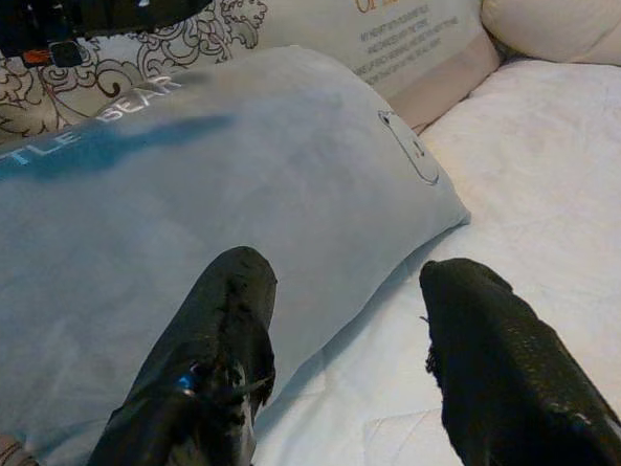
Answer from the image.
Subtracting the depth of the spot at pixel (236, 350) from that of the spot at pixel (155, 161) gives 188 mm.
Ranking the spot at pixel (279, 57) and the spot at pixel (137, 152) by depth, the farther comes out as the spot at pixel (279, 57).
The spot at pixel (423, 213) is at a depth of 381 mm.
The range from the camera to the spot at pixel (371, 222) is 328 mm.
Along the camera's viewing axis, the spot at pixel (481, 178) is 522 mm out.
